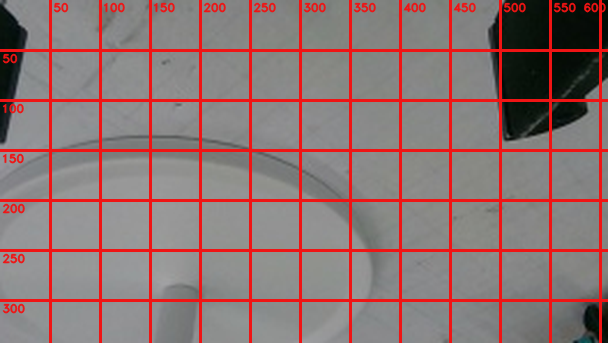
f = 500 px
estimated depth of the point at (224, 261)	26cm
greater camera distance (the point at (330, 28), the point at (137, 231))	the point at (137, 231)
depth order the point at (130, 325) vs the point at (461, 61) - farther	the point at (130, 325)
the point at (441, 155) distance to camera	22cm
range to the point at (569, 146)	22cm
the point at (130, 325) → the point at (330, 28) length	22cm
